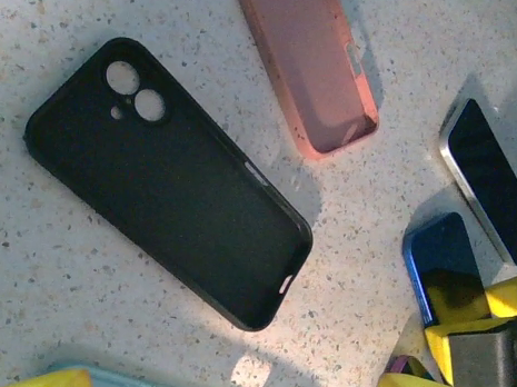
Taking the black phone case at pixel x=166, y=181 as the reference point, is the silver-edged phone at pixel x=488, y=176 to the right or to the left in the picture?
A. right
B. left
A
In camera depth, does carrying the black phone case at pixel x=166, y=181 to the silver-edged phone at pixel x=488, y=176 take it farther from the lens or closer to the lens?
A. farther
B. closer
A
